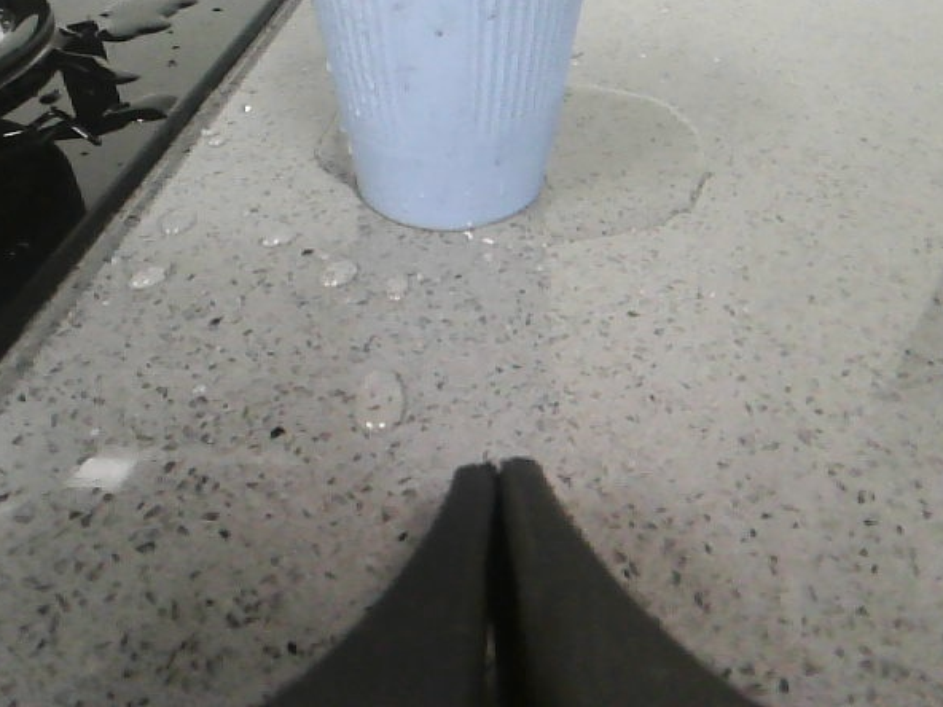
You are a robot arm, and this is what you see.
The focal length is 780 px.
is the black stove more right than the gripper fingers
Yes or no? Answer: no
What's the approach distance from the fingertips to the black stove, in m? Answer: 0.229 meters
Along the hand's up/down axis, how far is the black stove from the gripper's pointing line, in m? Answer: 0.062 meters up
